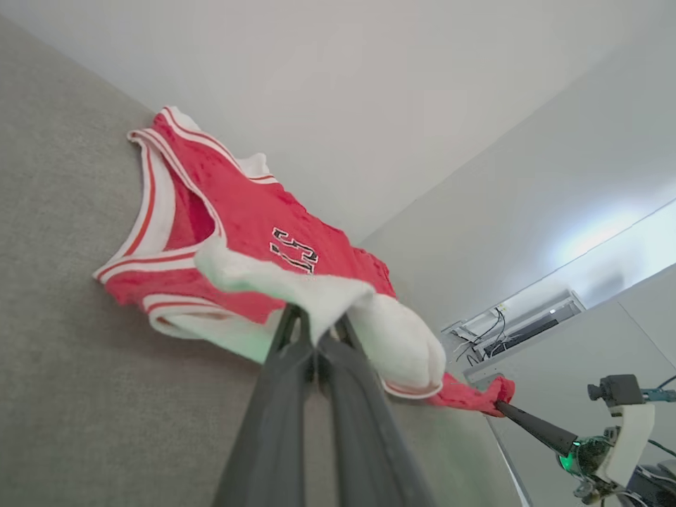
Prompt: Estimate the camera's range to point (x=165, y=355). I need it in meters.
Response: 0.183 m.

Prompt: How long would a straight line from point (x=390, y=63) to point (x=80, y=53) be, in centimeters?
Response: 45.2 cm.

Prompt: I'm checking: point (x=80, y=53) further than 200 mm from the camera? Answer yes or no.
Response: Yes.

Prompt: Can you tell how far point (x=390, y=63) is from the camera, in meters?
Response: 0.567 m.

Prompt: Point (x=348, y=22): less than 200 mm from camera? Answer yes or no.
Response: No.

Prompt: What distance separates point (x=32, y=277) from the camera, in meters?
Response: 0.152 m.

